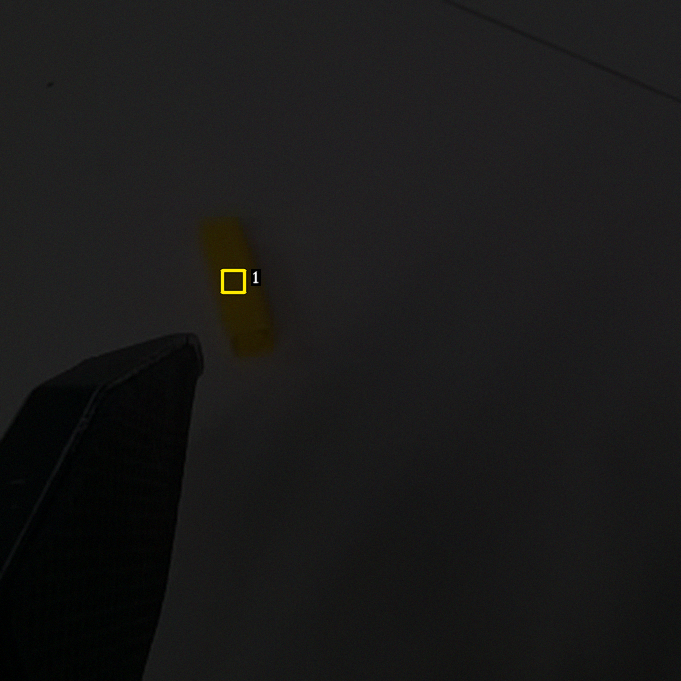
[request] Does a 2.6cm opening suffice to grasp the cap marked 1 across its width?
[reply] Yes
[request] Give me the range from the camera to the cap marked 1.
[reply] 16.9cm
